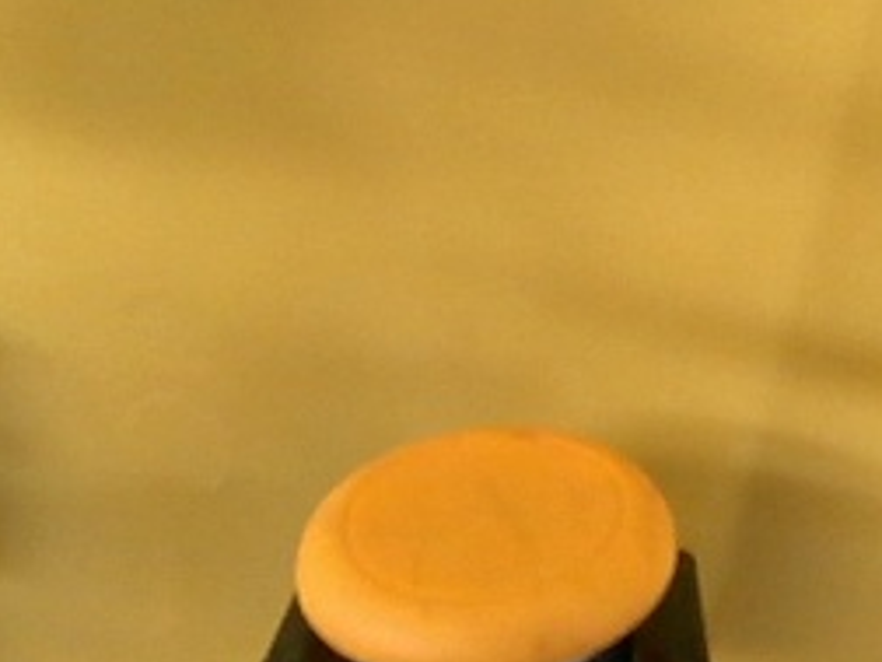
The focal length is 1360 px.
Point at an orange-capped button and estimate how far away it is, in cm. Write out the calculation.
Position in the image: (484, 562)
Endpoints: (295, 556), (677, 556)
Size in the image = 677 - 295 = 382 px
Physical size ≈ 3.8 cm
Depth = focal length × physical size / size in the image = 1360 × 3.8 / 382 = 13.5 cm
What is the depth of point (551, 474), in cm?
14.3
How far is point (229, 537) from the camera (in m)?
0.195
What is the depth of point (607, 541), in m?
0.134
